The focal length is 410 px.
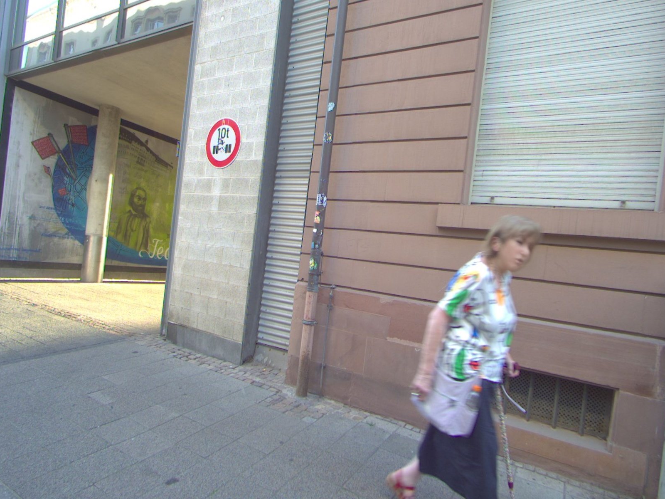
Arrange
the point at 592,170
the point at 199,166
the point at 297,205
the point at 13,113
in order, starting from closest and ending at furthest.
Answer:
the point at 592,170 → the point at 297,205 → the point at 199,166 → the point at 13,113

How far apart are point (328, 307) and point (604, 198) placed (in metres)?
2.41

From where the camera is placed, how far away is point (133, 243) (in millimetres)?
11500

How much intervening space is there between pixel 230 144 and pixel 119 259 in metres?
8.08

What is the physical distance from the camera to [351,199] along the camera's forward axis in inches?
156

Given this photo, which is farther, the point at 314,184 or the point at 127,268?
the point at 127,268

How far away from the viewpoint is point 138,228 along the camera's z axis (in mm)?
11600

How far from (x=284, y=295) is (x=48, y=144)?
27.1ft

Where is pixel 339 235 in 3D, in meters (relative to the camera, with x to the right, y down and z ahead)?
(0.07, -0.13, 3.99)

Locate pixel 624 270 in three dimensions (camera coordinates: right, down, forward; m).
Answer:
(2.01, 0.14, 2.91)

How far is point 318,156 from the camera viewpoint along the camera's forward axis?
13.7 ft

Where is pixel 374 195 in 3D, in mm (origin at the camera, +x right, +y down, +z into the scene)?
(390, -487, 3866)

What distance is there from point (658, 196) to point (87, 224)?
10.8 metres

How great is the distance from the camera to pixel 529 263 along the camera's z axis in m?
2.06

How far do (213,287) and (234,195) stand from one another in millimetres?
1079

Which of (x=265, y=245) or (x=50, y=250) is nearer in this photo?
(x=265, y=245)

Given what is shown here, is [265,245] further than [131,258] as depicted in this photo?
No

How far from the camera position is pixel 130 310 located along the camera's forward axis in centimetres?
718

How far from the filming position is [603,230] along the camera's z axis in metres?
2.94

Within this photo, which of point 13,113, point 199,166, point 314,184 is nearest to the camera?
point 314,184

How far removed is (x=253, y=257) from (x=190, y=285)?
1.04 m

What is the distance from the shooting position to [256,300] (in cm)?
465

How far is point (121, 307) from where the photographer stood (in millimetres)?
7348
